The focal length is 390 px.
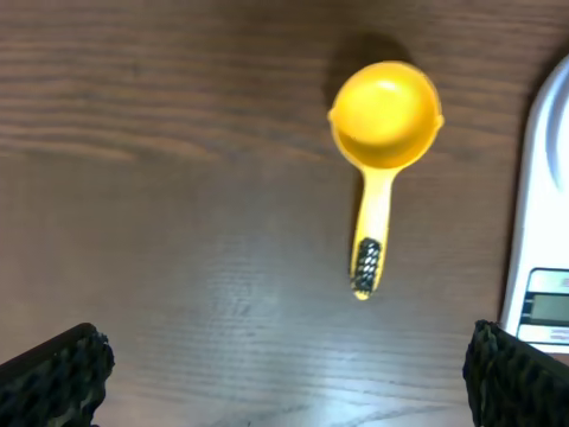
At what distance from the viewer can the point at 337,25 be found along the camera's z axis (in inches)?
10.16

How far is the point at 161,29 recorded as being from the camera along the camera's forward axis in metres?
0.262

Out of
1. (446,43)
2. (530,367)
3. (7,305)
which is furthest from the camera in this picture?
(7,305)

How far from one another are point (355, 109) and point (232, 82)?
85mm

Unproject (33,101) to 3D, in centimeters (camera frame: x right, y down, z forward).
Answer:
(-17.5, -7.8, 27.0)

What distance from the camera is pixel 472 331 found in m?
0.275

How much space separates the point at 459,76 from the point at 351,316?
0.599 ft

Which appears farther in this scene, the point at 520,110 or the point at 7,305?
the point at 7,305

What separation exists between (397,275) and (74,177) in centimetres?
24.0

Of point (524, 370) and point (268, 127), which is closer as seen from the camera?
point (524, 370)

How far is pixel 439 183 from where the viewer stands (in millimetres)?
266

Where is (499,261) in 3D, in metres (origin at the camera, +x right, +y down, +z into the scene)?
(0.153, 0.034, 0.270)

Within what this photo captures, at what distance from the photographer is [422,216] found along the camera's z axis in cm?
26.8

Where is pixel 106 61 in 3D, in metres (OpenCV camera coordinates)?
(-0.123, -0.105, 0.265)

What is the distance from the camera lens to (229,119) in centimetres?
26.6

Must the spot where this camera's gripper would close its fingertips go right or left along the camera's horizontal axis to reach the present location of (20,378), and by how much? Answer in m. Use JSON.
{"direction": "left", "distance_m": 0.047}

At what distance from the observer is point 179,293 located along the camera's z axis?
0.917 feet

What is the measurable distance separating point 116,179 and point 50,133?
0.057m

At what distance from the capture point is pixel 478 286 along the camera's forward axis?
27.2 cm

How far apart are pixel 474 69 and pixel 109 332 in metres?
0.319

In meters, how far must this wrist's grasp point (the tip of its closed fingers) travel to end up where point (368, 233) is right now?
0.170

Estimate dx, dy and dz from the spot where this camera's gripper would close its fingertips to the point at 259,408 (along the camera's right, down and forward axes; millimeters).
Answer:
(-20, 111, 191)

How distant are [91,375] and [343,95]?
7.78 inches

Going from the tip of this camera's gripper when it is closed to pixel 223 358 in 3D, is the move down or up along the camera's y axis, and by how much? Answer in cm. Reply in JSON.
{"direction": "down", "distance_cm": 7.3}

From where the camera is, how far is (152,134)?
0.269 m

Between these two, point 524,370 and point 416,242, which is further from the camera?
point 416,242

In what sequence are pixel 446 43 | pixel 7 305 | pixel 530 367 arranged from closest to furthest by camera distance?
1. pixel 530 367
2. pixel 446 43
3. pixel 7 305
